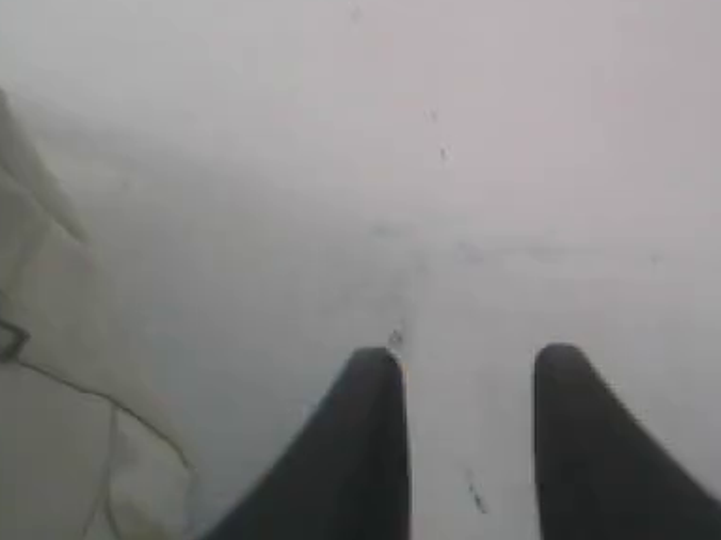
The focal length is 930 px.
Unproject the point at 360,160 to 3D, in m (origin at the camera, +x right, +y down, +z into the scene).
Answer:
(0.000, -0.053, 0.453)

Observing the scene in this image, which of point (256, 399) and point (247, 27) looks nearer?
point (256, 399)

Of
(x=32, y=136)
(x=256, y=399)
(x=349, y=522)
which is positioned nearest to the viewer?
(x=349, y=522)

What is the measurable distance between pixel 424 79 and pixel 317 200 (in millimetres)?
99

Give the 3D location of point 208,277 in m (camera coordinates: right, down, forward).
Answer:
(-0.066, 0.003, 0.414)

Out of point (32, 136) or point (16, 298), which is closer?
point (16, 298)

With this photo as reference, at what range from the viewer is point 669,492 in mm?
82

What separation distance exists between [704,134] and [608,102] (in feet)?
0.17

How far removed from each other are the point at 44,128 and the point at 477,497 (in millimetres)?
263

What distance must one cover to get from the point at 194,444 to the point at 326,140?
0.16 metres

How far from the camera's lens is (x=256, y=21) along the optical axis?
0.50 metres

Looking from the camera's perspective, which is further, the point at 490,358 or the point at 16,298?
the point at 490,358

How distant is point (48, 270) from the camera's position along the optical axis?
13.08 inches

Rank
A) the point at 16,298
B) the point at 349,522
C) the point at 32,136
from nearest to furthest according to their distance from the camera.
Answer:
the point at 349,522 < the point at 16,298 < the point at 32,136

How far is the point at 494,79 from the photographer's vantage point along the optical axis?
48.8cm

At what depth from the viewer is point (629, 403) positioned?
388mm

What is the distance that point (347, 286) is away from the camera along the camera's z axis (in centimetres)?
41.4

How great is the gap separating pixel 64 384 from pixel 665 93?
13.26 inches

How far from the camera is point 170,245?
1.385 ft

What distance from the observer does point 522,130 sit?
0.47m

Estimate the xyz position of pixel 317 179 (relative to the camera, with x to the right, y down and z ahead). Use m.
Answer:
(-0.021, -0.043, 0.446)

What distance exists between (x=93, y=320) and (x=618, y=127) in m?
0.28

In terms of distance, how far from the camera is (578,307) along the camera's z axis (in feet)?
1.35
